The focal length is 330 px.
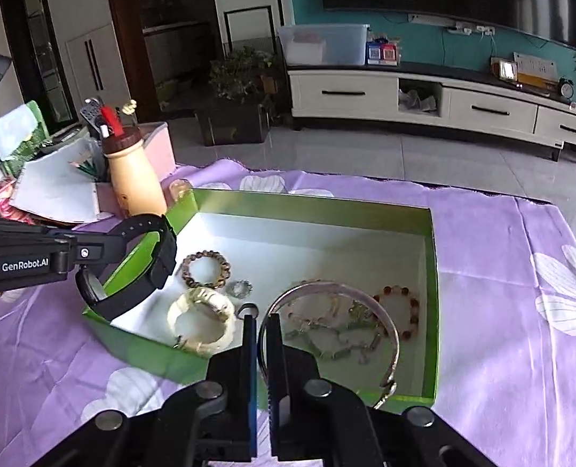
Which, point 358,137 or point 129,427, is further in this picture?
point 358,137

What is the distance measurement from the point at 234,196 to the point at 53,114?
155.51 inches

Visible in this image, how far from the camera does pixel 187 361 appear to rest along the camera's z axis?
0.212 metres

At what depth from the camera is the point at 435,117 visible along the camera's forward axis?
5.260ft

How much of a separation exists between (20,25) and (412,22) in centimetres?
397.3

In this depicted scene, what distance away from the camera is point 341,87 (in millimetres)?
1653

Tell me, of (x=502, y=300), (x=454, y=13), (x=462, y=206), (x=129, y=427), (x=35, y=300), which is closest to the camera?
(x=129, y=427)

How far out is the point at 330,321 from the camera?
30.2 centimetres

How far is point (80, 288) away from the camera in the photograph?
0.531 ft

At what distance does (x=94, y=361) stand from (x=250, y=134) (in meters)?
1.654

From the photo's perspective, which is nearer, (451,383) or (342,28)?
(451,383)

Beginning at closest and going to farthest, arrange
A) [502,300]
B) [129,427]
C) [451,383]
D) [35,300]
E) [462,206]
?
[129,427]
[451,383]
[502,300]
[35,300]
[462,206]

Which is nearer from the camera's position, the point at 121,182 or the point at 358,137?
the point at 121,182

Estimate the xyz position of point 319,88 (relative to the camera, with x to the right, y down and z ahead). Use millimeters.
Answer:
(183, -798, 1689)

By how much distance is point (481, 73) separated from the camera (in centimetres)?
153.6

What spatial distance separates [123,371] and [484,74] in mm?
2125

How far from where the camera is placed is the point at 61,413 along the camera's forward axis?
22.3cm

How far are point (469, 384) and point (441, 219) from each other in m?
0.243

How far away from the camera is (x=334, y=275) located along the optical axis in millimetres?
349

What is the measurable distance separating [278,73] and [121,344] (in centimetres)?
188.5

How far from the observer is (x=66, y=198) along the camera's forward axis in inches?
17.23

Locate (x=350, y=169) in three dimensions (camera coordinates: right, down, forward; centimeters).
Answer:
(29.5, -29.6, 149.5)

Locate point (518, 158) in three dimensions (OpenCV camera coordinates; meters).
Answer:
(1.326, -0.431, 1.506)
